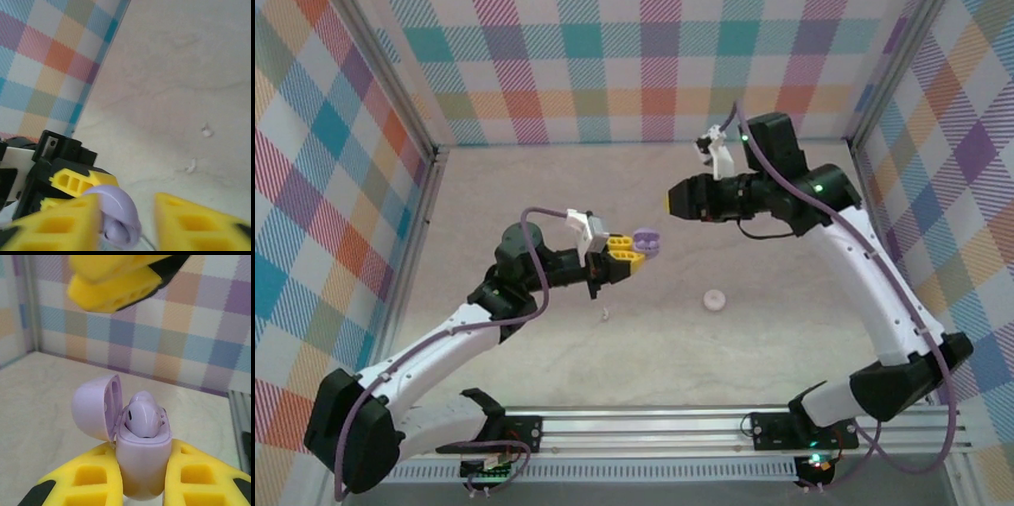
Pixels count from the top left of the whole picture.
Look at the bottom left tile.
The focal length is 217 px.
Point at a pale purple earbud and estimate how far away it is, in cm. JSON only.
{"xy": [143, 417], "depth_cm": 7.1}
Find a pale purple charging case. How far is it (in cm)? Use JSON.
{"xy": [143, 467], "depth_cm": 6.9}
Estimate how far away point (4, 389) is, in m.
0.587
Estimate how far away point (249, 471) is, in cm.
44.7
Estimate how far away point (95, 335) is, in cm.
78.0
